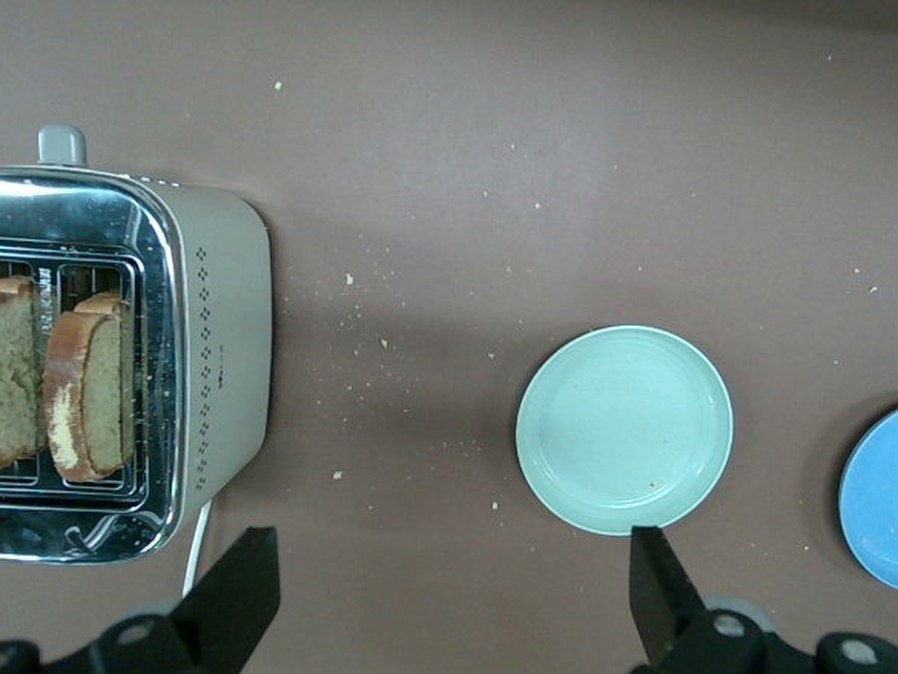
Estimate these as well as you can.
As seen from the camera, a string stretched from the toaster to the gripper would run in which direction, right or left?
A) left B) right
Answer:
B
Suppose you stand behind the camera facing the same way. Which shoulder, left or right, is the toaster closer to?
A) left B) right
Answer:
A
